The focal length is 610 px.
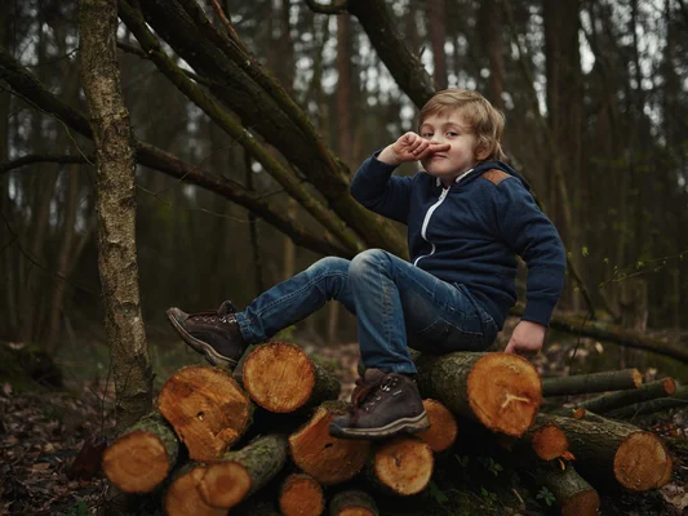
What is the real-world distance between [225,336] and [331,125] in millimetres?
14818

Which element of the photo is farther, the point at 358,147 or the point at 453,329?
the point at 358,147

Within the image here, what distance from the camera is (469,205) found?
3213 millimetres

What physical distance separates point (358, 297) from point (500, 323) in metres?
0.90

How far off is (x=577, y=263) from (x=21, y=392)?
20.7ft

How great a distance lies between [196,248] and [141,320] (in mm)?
11936

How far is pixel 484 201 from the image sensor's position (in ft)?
10.4

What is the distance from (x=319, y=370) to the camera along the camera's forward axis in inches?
119

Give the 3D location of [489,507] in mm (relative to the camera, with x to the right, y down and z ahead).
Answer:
(697, 1193, 2919)

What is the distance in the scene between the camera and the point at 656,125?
11.7 m

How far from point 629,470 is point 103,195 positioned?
289cm

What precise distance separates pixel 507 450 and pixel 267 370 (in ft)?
4.29

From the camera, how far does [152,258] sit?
16.4 m

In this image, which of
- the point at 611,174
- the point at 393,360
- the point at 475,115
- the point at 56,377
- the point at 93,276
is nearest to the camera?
the point at 393,360

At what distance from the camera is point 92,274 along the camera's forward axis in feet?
48.2

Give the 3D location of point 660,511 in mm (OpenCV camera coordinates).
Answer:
(1595, 1279, 3075)

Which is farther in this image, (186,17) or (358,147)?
(358,147)

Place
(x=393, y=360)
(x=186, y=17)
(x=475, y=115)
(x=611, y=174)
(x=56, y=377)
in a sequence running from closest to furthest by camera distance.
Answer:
(x=393, y=360)
(x=475, y=115)
(x=186, y=17)
(x=56, y=377)
(x=611, y=174)

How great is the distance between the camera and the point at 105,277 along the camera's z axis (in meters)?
3.05

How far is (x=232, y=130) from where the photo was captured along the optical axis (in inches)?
180

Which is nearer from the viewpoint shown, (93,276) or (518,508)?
(518,508)

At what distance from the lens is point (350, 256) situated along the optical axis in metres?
5.52

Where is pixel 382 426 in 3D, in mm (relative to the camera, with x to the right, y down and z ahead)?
(154, 670, 2436)
